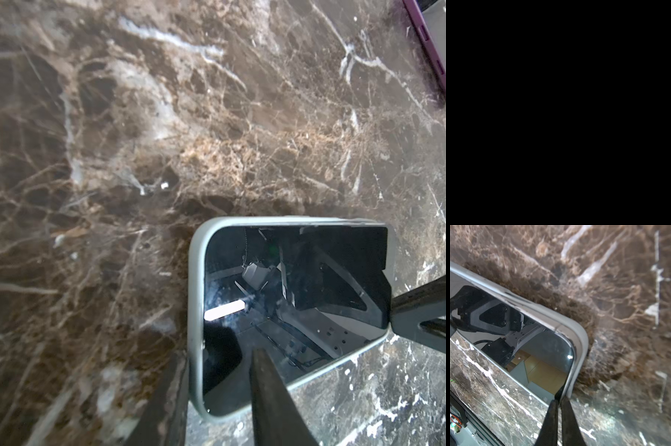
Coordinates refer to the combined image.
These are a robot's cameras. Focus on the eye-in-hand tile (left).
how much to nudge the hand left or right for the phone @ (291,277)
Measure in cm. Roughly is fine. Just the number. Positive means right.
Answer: 3
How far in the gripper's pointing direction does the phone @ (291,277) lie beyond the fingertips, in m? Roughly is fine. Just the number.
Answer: 0.03
